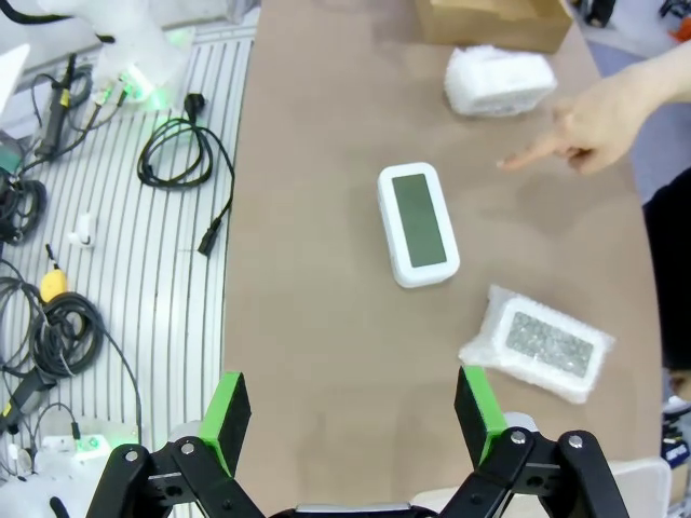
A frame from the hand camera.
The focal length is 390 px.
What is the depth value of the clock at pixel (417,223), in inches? The clock at pixel (417,223) sits about 16.7 in away.
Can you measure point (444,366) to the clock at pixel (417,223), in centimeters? Straight line: 16.5 cm.
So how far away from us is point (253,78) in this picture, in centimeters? It's 53.0 cm away.
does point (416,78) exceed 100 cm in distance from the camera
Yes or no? No
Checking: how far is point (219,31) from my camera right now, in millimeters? I'd say 727 mm.
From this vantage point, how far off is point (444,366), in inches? About 17.1 in.
